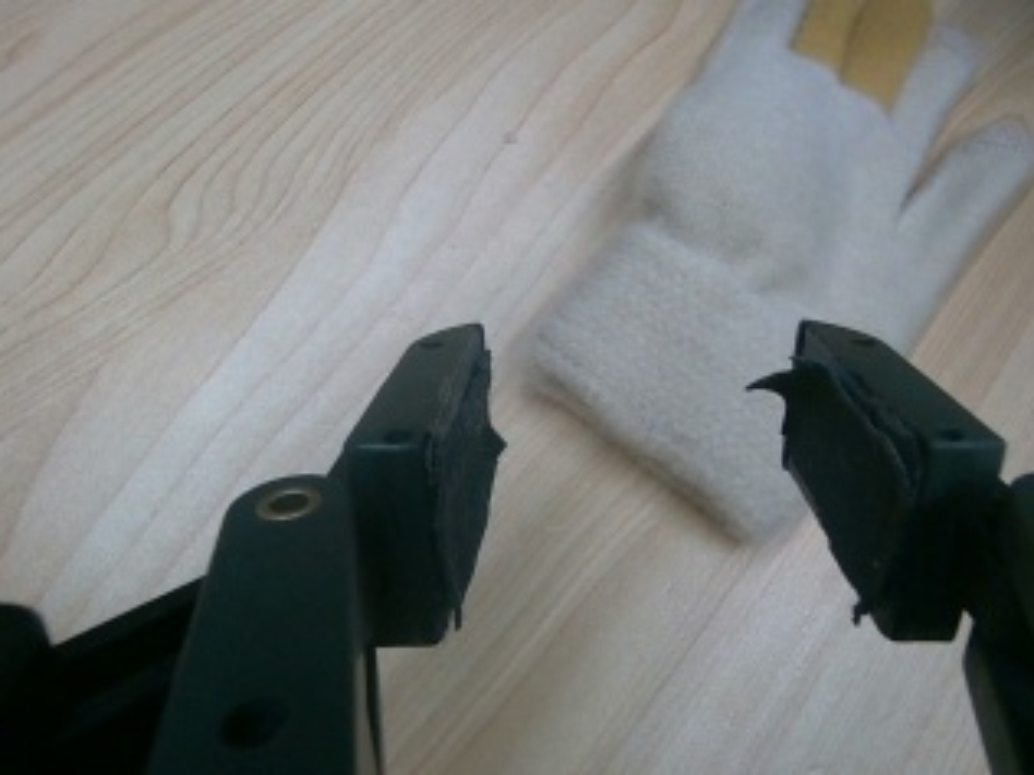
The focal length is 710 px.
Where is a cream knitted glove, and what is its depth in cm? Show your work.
Pixel: (786, 230)
Opposite edges: (645, 150), (917, 332)
Span in pixels = sqrt((917 - 645)^2 + (332 - 150)^2) = 327 px
Physical span ≈ 9.0 cm
Distance = focal length * physical span / span in pixels = 710 * 9.0 / 327 = 19.5 cm
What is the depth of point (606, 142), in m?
0.213
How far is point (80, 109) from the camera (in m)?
0.193
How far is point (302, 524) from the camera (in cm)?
7.1
